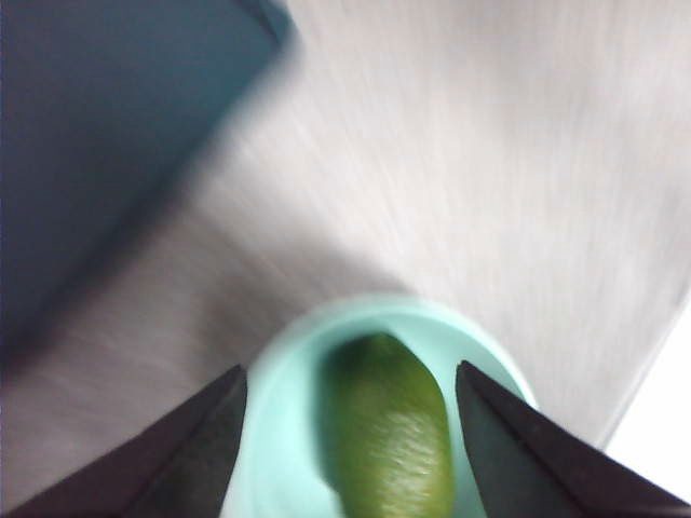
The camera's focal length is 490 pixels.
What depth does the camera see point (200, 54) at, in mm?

That's 252 mm.

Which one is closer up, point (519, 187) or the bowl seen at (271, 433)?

Closer: the bowl seen at (271, 433)

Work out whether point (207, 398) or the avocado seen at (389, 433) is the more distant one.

The avocado seen at (389, 433) lies farther out.

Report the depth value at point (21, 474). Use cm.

About 21 cm.

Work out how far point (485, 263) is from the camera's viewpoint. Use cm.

Point (485, 263) sits about 26 cm away.

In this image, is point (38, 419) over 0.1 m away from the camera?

Yep

